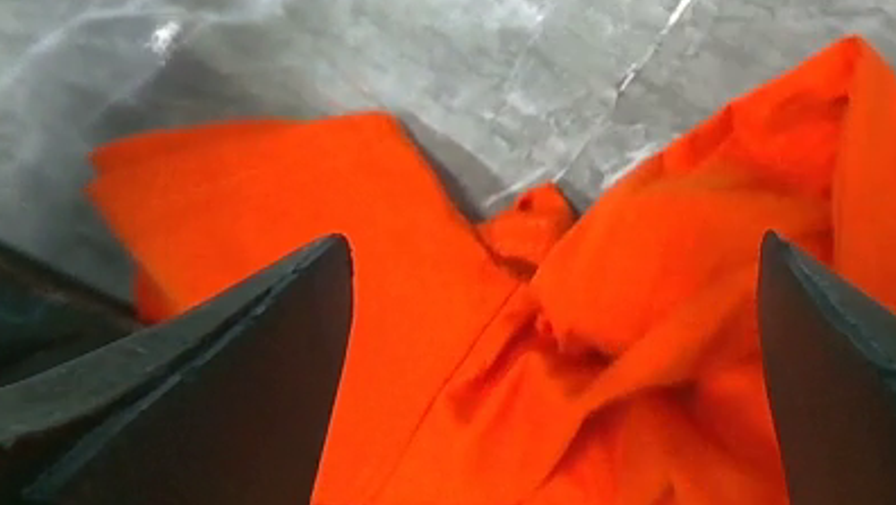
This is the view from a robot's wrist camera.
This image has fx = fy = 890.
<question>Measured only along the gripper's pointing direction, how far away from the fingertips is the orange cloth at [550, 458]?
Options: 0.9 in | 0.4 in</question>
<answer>0.4 in</answer>
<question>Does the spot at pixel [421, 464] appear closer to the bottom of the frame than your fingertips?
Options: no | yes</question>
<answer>yes</answer>
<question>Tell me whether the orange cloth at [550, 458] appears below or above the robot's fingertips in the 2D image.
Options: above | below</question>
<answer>below</answer>
